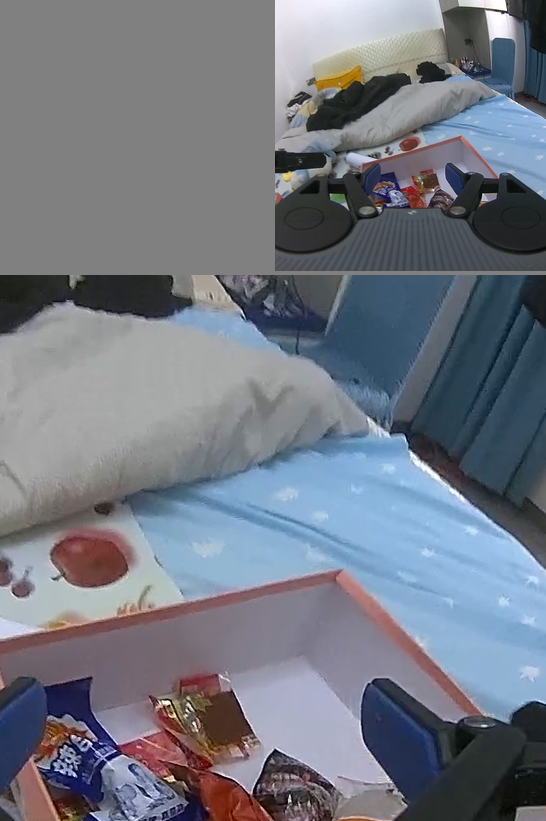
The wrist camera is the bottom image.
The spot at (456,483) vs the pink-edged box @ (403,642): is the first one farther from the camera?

yes

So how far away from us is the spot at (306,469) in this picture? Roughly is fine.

0.97 metres

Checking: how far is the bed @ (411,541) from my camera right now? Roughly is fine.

0.90 metres

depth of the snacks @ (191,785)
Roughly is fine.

0.44 metres

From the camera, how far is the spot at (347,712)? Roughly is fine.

0.60 metres

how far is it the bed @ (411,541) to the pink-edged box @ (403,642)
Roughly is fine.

0.39 metres

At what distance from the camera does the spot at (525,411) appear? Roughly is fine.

2.29 metres

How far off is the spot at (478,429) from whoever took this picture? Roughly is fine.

2.49 metres

